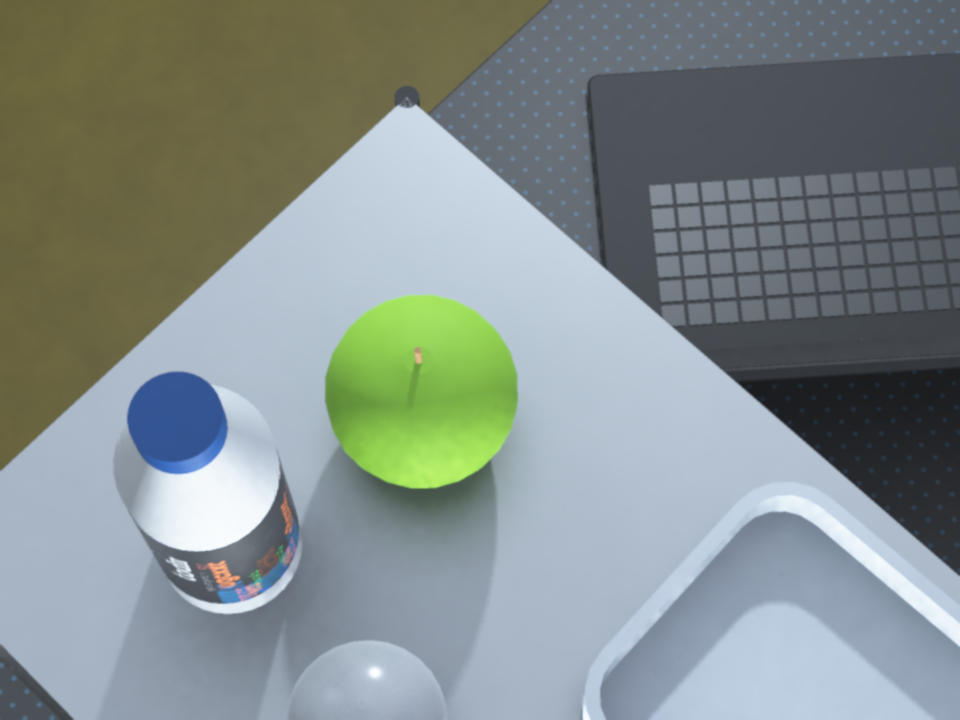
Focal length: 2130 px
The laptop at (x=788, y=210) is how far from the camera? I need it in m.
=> 1.5 m
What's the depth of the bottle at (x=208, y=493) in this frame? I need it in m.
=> 0.7 m
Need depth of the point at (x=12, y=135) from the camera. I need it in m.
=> 2.3 m
